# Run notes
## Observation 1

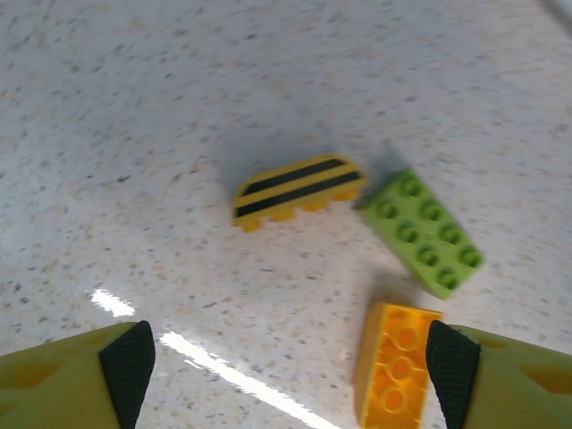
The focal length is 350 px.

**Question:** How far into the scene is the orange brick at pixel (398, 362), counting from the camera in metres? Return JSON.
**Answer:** {"answer_m": 0.173}

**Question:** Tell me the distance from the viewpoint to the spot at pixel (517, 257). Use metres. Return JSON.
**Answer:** {"answer_m": 0.202}

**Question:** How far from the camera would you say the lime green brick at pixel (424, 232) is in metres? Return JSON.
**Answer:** {"answer_m": 0.174}

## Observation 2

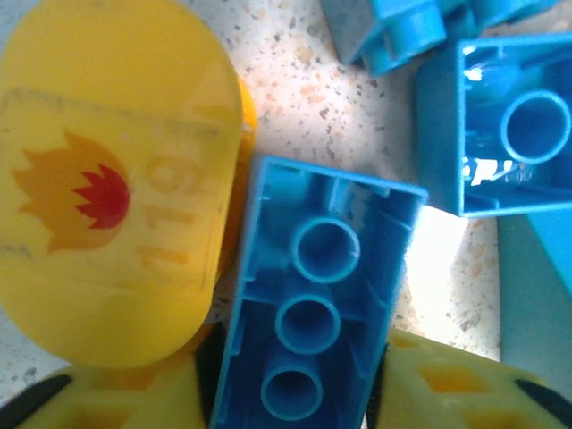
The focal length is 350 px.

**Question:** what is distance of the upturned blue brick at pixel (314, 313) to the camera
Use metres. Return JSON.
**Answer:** {"answer_m": 0.071}

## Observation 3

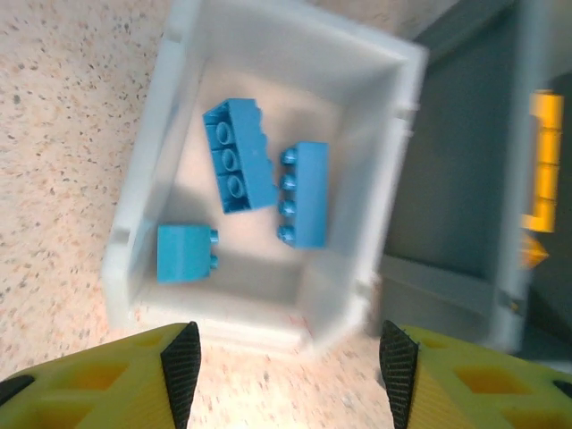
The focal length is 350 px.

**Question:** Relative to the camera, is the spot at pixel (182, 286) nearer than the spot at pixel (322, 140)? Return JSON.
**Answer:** {"answer": true}

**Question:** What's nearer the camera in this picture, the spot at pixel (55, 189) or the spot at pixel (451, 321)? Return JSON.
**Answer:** {"answer": "spot at pixel (451, 321)"}

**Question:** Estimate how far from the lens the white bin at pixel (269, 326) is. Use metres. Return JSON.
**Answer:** {"answer_m": 0.193}

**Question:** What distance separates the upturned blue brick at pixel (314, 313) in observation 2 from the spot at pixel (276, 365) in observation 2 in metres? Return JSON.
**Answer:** {"answer_m": 0.012}

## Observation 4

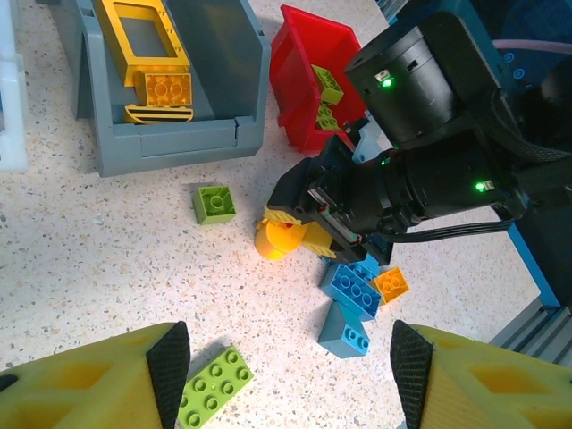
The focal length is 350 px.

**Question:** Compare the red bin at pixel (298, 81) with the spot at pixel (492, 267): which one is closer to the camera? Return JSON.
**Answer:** {"answer": "red bin at pixel (298, 81)"}

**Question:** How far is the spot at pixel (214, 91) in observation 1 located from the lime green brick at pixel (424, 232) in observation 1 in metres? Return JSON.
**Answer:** {"answer_m": 0.129}

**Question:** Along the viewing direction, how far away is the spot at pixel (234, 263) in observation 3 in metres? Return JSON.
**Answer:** {"answer_m": 0.230}

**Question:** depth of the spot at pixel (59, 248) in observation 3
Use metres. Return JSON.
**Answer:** {"answer_m": 0.209}

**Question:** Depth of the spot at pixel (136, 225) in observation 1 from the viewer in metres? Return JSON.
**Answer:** {"answer_m": 0.175}

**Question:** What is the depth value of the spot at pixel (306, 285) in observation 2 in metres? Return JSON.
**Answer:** {"answer_m": 0.066}

